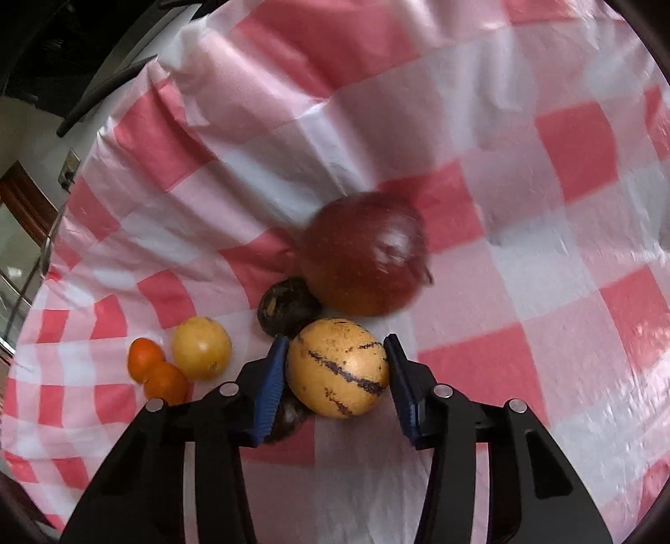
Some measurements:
> Point to a dark wrinkled fruit, then give the depth in inches.
287,307, 6 inches
> More than 1.9 inches between the camera and the spot at pixel 258,465?
yes
> Give a pixel on the smooth yellow striped fruit, and its distance along the optical axis in inches.
337,368, 4 inches
